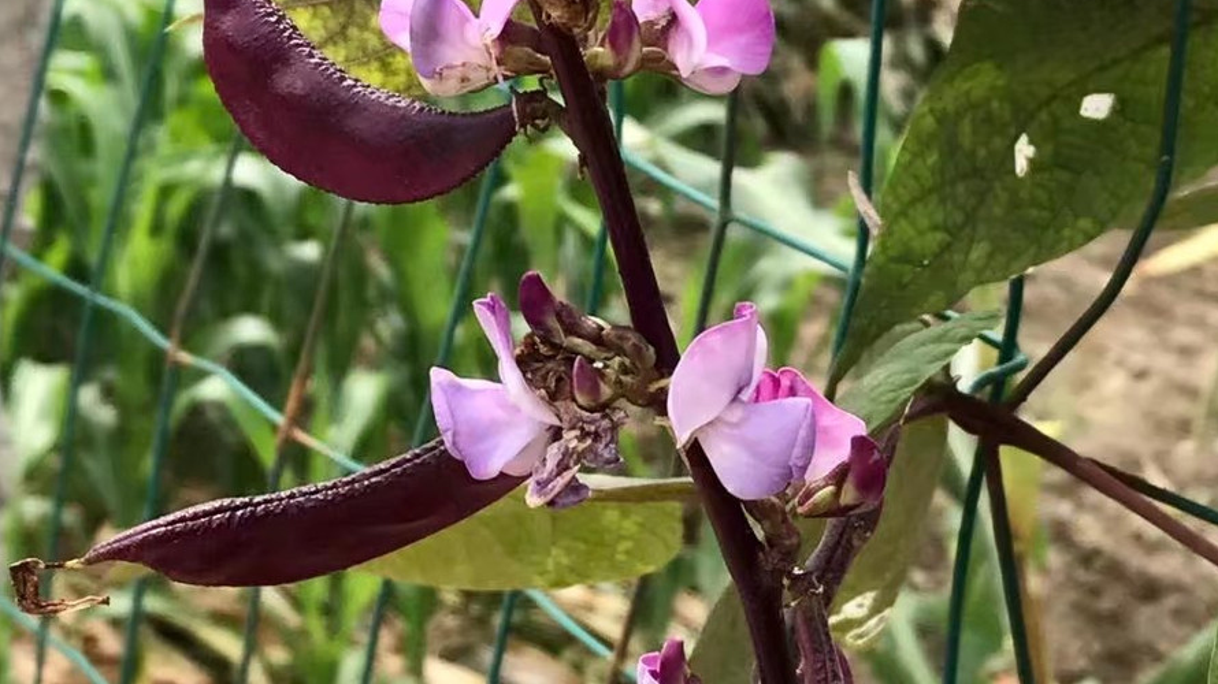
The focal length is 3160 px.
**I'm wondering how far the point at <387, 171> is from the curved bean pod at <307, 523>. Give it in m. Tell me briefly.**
~0.037 m

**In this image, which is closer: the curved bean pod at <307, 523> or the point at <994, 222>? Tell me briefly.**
It's the curved bean pod at <307, 523>.

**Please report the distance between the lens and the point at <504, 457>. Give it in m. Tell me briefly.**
Depth: 0.313 m.

